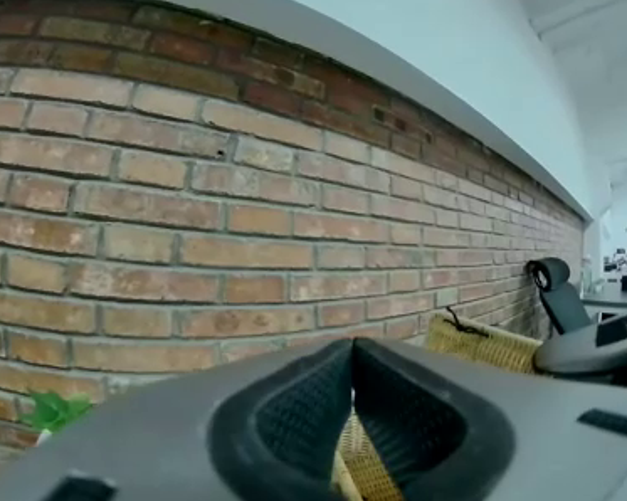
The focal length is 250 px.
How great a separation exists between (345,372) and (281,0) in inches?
19.02

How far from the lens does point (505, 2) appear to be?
754 mm

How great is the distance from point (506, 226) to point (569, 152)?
1093 mm

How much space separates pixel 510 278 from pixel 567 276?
0.44 metres

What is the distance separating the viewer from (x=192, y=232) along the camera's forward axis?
386 mm

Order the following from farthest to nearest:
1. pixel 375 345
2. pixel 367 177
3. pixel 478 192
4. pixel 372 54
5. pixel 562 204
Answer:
pixel 562 204, pixel 478 192, pixel 367 177, pixel 372 54, pixel 375 345

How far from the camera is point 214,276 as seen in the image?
40.3 centimetres

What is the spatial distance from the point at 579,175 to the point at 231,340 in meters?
2.44

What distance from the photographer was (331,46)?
38.8cm

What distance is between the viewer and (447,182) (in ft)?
2.17

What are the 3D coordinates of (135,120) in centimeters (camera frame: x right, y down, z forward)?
(-28.8, -19.4, 33.4)

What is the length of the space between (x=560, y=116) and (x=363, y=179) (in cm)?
174.4

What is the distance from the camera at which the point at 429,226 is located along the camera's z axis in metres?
0.62

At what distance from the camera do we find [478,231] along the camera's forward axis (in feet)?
2.43

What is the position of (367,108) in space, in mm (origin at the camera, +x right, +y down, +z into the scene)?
(120, -332, 526)

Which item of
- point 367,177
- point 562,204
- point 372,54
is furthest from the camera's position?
point 562,204

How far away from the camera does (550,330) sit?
47.42 inches

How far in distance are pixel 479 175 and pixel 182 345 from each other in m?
0.96

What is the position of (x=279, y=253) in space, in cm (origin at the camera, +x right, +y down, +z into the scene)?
(-5.9, 0.5, 45.0)

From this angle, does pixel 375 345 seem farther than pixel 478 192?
No

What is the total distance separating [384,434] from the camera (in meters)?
0.09

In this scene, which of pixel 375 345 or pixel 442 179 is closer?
pixel 375 345

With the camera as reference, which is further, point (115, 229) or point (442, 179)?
point (442, 179)
